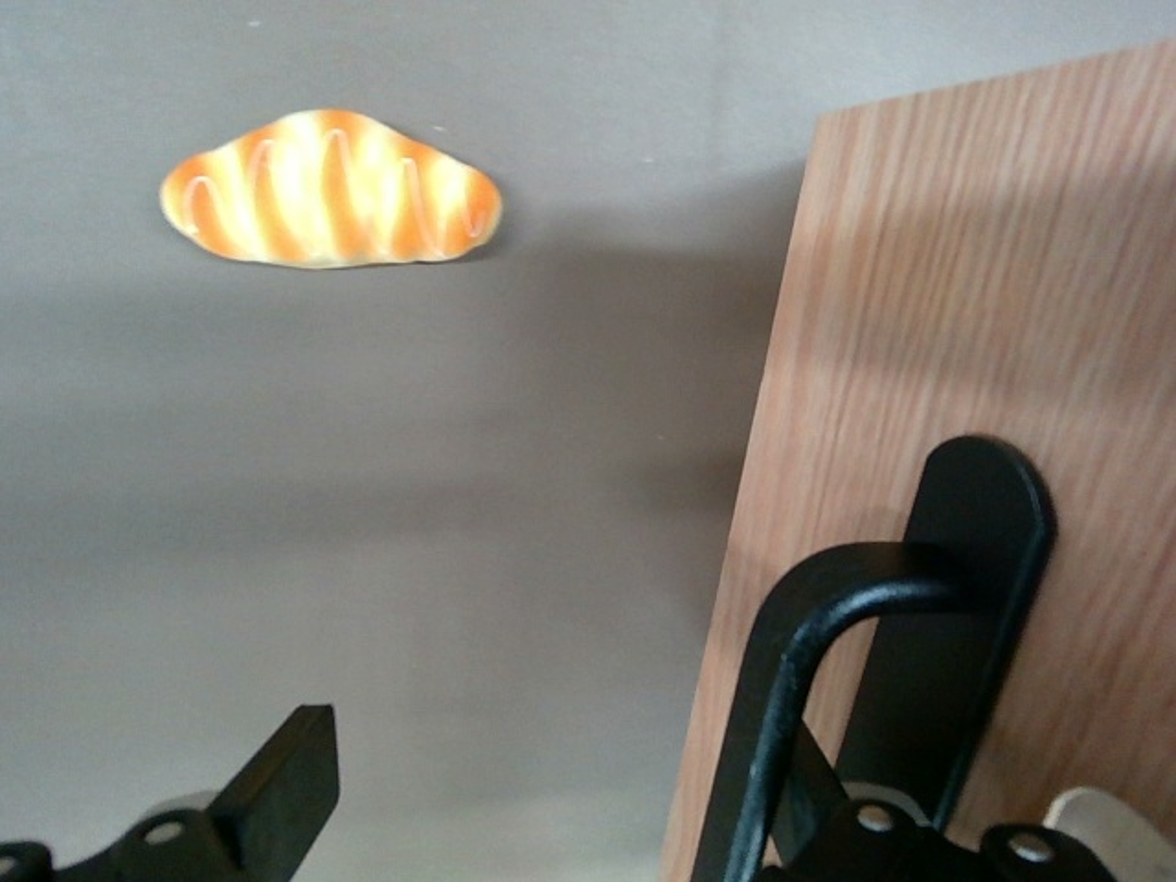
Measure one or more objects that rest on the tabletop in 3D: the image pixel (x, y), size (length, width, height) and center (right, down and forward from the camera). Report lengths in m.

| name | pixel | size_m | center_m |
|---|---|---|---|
| orange toy bread | [309, 188] | [0.132, 0.059, 0.038] | [-0.106, -0.107, 0.305] |

